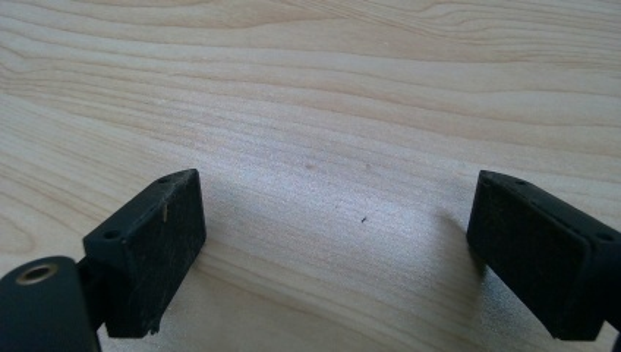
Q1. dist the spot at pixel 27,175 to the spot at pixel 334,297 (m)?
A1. about 0.11 m

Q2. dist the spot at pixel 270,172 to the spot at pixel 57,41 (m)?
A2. about 0.12 m

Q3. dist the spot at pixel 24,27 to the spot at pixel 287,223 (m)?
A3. about 0.15 m

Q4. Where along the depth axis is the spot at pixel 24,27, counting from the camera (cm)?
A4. about 14 cm

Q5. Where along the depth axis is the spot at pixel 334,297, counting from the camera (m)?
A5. about 0.09 m

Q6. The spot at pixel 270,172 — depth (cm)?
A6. about 11 cm

